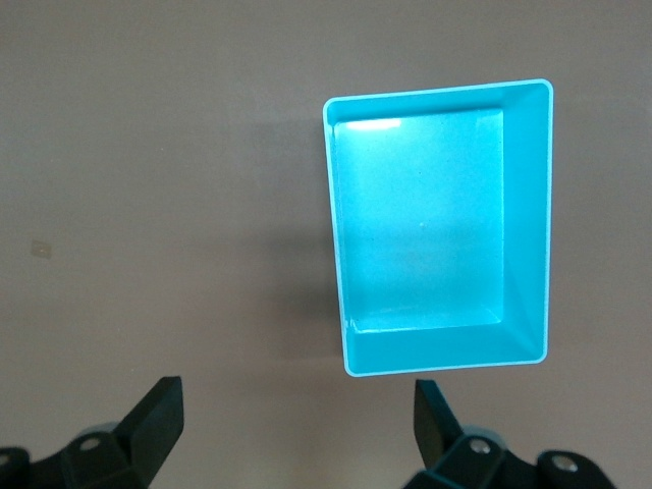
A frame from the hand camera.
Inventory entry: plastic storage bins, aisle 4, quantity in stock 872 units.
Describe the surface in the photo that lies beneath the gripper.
It is a plain, smooth, greyish-brown surface with a slight sheen.
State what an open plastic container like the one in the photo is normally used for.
Holding or storing small items.
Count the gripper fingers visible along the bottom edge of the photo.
There are two gripper fingers visible.
Report the depth value at the spot at (90, 370).
About 58.2 cm from the camera.
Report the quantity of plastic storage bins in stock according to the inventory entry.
The inventory entry lists 872 units in stock.
Could you tell me how far apart the spot at (59, 385) and the blue box near (438, 357) really are?
roughly 55.5 cm
From the camera, how far is the blue box near (438, 357)?
I'd estimate 48.5 cm.
The spot at (421, 398): less than 20 cm from camera? Yes or no?
yes
